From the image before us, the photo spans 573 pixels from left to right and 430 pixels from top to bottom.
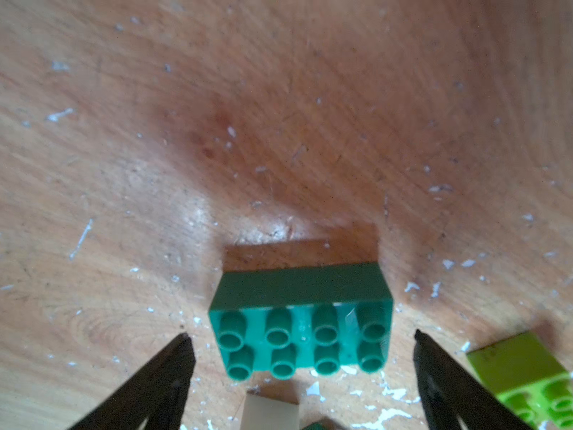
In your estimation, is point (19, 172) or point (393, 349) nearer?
point (19, 172)

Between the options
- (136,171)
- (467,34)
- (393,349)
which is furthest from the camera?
(393,349)

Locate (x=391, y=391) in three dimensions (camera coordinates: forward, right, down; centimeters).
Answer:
(13.3, 5.9, 9.2)

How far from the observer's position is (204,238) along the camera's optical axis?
9.5cm

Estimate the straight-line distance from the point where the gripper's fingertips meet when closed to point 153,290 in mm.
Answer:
66

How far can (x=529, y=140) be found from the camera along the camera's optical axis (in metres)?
0.074

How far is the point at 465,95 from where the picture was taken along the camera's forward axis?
0.069 meters

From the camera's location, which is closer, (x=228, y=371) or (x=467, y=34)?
(x=467, y=34)

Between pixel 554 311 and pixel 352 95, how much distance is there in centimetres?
13.3

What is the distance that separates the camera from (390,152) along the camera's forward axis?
0.255 feet

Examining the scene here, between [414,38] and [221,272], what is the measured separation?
0.100 metres

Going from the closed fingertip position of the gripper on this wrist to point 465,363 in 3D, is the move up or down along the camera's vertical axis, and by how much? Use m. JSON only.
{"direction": "down", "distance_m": 0.024}

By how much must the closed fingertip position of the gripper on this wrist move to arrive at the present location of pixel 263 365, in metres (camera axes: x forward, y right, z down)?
(0.001, -0.014, 0.007)

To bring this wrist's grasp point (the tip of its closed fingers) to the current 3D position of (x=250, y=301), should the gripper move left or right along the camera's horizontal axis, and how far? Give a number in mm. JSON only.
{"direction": "left", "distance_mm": 18}

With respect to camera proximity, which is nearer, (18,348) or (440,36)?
(440,36)

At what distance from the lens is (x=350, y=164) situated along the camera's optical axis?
0.263ft

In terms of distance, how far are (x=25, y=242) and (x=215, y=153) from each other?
8.3cm

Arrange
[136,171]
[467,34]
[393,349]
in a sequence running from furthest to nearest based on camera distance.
[393,349]
[136,171]
[467,34]

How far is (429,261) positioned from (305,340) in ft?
0.189

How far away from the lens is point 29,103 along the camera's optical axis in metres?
0.077

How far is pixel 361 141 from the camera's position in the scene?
77 mm

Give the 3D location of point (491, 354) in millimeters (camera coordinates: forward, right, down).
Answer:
(112, 99, 63)

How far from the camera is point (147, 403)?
0.239ft

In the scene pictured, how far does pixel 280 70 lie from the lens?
0.227 feet

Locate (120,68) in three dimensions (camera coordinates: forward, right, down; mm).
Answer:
(71, -48, -39)

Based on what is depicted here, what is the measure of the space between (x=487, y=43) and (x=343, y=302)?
84 mm

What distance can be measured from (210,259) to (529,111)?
0.120 meters
